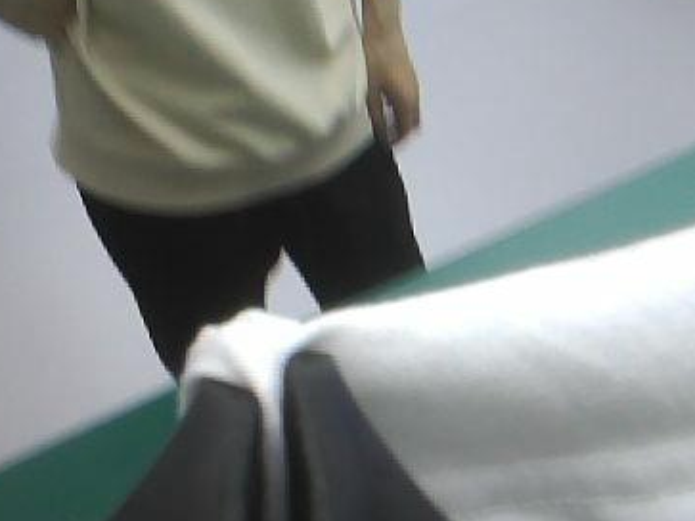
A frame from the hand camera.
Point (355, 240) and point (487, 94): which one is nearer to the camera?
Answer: point (355, 240)
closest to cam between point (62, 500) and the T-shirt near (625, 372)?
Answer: the T-shirt near (625, 372)
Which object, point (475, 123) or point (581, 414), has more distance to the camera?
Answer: point (475, 123)
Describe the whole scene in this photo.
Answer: A dark gripper holds a piece of white cloth in front of a green surface. Behind it stands a person in a pale top and black trousers, seen without their head, against a plain light wall. The view is tilted and somewhat blurry.
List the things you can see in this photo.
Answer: There is a white cloth, a dark gripper, a green surface, a person in a pale top and black trousers, and a light wall.
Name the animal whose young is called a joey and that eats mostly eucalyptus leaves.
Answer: That animal is the koala.
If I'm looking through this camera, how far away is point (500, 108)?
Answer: approx. 2.337 m
